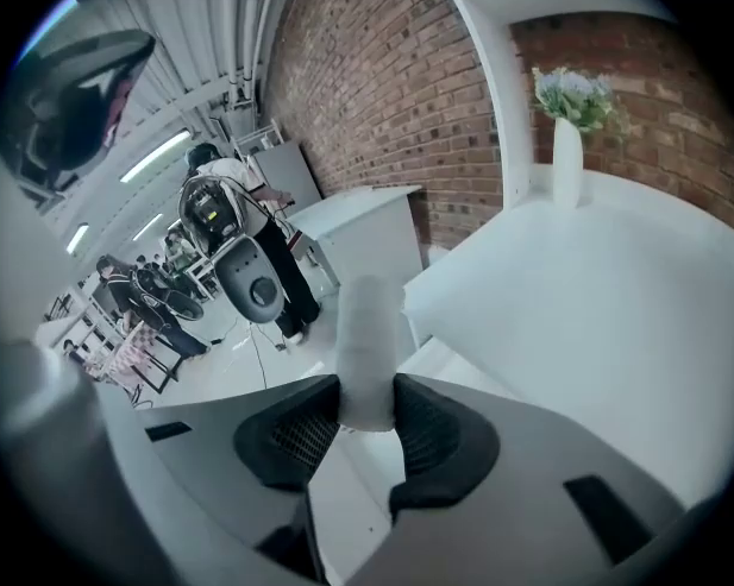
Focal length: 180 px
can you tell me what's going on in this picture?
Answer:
a gripper with dark textured pads holds a pale cylindrical object near a white surface, with a vase of flowers on the right and people wearing bulky gear on their backs in a room with a brick wall.
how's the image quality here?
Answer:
it's a bit soft and strongly warped by a fisheye lens, with dark corners.
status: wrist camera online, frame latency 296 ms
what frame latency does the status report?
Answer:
296 ms
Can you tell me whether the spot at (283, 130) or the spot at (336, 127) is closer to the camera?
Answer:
the spot at (336, 127)
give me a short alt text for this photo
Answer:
fisheye view of a gripper holding a pale cylinder in a bright room with a brick wall.
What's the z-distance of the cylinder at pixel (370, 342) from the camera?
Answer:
10.4 centimeters
